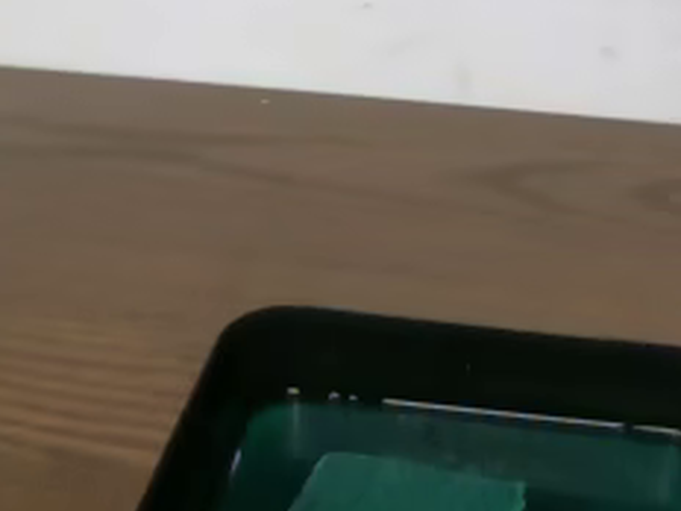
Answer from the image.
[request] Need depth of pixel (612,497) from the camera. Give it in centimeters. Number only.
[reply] 32.2
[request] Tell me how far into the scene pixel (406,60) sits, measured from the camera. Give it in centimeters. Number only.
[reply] 59.5
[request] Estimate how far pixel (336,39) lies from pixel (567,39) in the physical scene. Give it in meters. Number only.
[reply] 0.142
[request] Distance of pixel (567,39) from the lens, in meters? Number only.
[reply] 0.569
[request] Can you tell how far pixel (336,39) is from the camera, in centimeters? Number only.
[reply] 59.7
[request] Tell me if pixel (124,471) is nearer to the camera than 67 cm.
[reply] Yep
